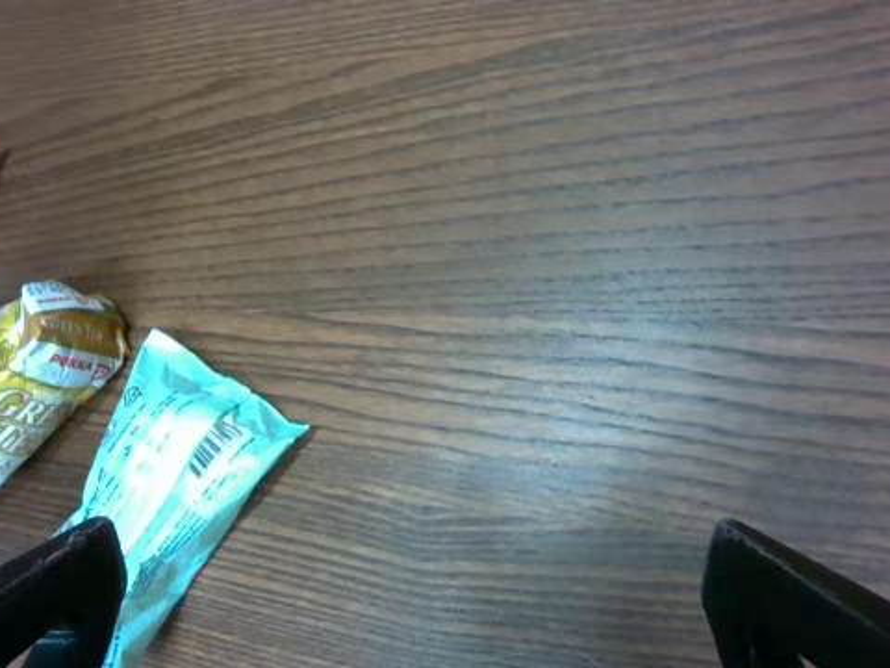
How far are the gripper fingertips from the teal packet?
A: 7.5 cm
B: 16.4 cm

B

